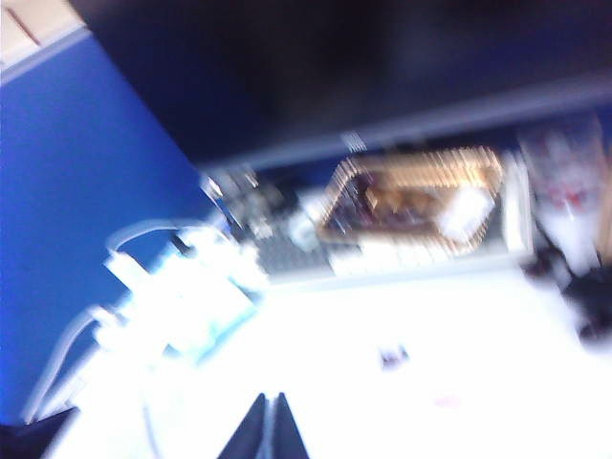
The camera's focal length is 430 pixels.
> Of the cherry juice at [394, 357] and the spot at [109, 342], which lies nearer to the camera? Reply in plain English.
Of the cherry juice at [394, 357] and the spot at [109, 342], the camera is closer to the cherry juice at [394, 357].
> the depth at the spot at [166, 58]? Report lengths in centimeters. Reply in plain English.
From where the picture was taken, the spot at [166, 58] is about 57.1 cm away.
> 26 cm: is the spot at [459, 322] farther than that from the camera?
Yes.
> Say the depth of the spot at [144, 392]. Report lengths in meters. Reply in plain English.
The spot at [144, 392] has a depth from the camera of 0.645 m.
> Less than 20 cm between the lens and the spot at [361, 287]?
No.
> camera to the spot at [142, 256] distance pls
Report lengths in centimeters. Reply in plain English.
Measured from the camera, the spot at [142, 256] is 89.7 cm away.
